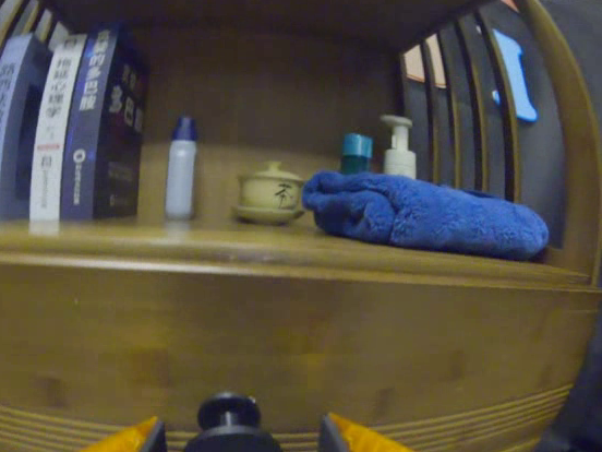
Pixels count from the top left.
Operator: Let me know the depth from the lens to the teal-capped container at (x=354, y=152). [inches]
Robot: Approximately 17.7 inches.
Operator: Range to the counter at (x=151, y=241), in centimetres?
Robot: That's 14.1 centimetres.
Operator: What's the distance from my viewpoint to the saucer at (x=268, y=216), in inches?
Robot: It's roughly 15.2 inches from the lens.
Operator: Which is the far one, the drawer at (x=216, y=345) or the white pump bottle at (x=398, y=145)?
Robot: That would be the white pump bottle.
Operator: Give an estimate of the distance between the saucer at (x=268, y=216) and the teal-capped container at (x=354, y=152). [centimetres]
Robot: Close to 15.8 centimetres.
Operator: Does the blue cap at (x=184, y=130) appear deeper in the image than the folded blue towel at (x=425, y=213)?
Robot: yes
